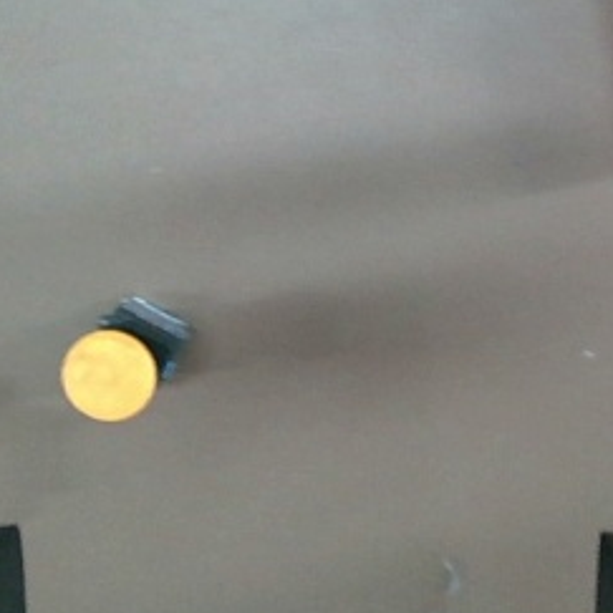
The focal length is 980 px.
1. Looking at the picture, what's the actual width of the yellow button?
about 1.6 inches
